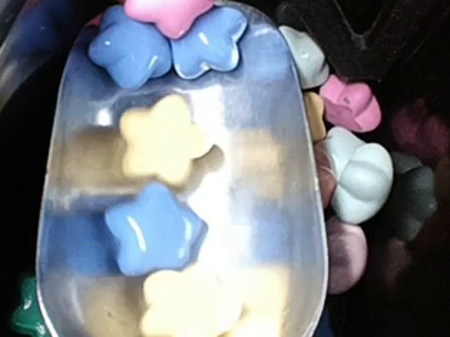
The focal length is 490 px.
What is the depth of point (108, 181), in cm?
11.4
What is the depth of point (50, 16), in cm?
10.0
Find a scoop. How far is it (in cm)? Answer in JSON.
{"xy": [251, 187], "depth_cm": 11.4}
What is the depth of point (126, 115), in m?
0.120
